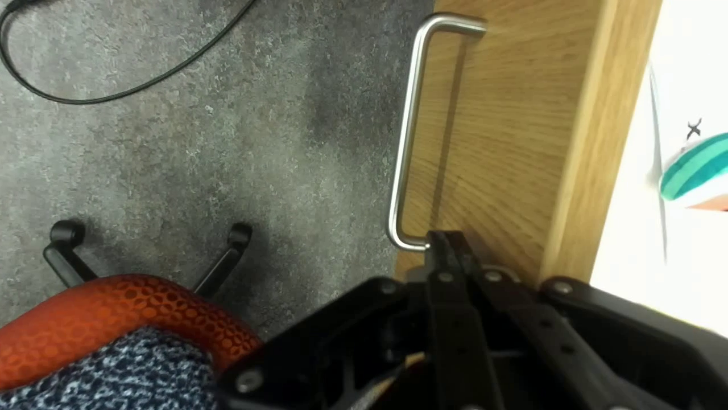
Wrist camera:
depth of the spot at (x=98, y=236)
I need it in millimeters. Just the number. 886
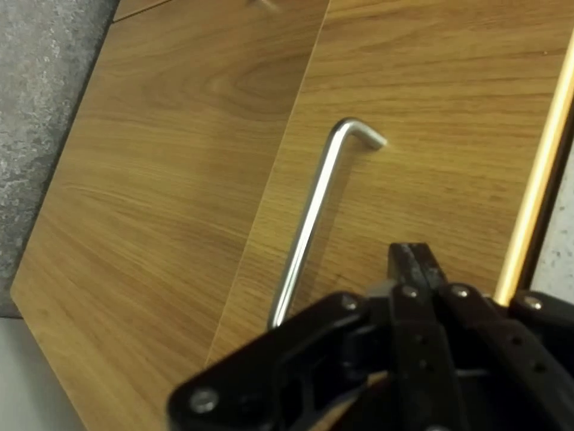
depth of the spot at (x=110, y=378)
I need it in millimeters. Just the number. 408
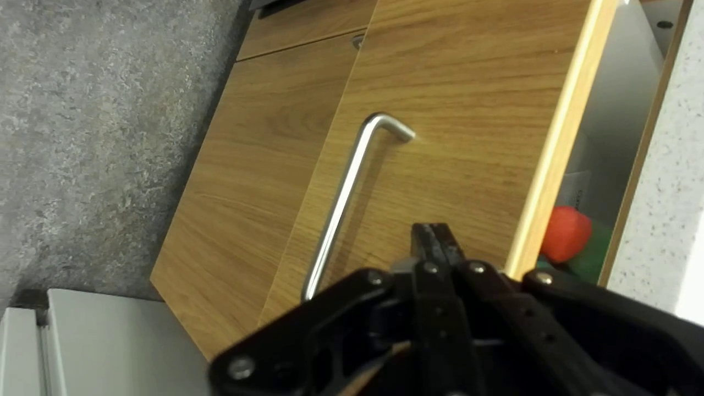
depth of the spot at (x=36, y=200)
I need it in millimeters. Just the number. 732
